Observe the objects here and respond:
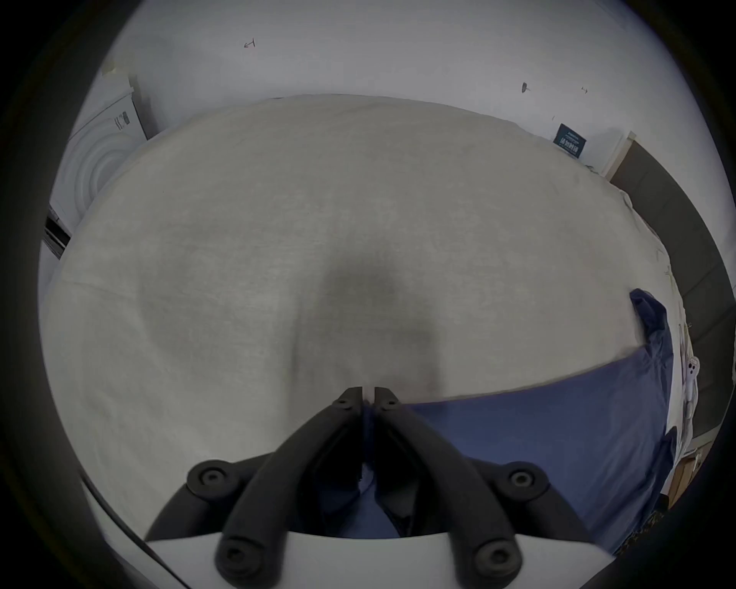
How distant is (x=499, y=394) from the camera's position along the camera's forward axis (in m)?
0.113

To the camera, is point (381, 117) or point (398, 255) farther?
point (381, 117)

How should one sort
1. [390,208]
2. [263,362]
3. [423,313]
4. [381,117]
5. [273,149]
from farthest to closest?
1. [381,117]
2. [273,149]
3. [390,208]
4. [423,313]
5. [263,362]

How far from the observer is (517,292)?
0.147 m

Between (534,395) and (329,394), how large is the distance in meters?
0.138

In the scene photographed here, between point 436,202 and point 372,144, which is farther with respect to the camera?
point 372,144

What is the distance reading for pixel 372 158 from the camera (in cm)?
22.0

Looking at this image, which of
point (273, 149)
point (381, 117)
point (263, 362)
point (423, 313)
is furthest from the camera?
point (381, 117)

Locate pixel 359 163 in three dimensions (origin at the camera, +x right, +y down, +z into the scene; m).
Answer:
(-0.010, -0.147, 0.213)

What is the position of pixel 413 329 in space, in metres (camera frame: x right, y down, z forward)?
(0.027, 0.021, 0.130)

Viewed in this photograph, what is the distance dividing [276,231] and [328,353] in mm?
107

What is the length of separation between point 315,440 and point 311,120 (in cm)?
44.4

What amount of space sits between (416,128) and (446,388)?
385 millimetres

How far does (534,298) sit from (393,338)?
0.416 ft

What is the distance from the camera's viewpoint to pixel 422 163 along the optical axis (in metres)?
0.224

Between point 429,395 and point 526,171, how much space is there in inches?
15.40

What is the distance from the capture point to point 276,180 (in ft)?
0.638

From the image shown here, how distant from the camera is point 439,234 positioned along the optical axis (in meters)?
0.167

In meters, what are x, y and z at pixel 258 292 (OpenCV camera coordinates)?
(-0.074, -0.002, 0.135)

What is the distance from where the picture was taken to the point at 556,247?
180 millimetres

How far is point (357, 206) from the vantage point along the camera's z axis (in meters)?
0.177

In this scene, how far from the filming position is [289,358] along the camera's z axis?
11.8 cm

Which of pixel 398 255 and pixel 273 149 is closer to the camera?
pixel 398 255
